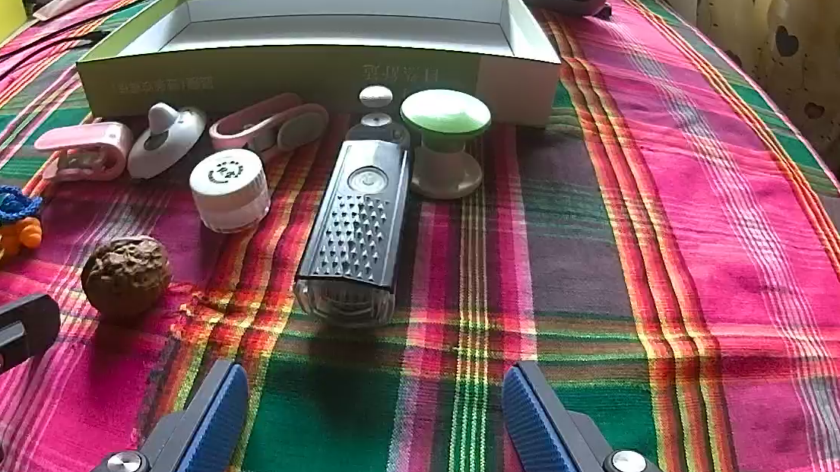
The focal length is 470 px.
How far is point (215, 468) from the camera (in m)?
0.09
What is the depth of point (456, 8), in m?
0.30
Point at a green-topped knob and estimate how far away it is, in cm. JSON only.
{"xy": [443, 139], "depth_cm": 15.8}
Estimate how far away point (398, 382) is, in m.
0.12
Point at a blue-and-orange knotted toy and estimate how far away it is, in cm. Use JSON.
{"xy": [17, 216], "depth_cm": 14.4}
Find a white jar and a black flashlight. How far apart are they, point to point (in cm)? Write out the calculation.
White jar: pixel (229, 192), depth: about 15.0 cm
Black flashlight: pixel (355, 227), depth: about 13.3 cm
Gap in the image plane: about 4.4 cm
Depth gap = 15.0 - 13.3 = 1.7 cm
Distance = sqrt(gap in the image plane^2 + depth gap^2) = sqrt(4.4^2 + 1.7^2) = 4.7 cm
